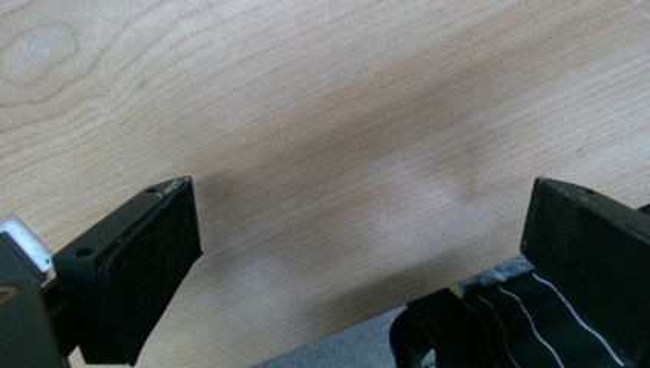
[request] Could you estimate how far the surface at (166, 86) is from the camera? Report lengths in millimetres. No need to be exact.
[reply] Looks like 107 millimeters.
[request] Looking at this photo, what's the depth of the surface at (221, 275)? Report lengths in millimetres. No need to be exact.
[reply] Maybe 131 millimeters.
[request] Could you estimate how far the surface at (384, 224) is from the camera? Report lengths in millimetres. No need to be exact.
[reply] 123 millimeters from the camera.
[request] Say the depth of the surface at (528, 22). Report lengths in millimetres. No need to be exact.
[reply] About 100 millimeters.
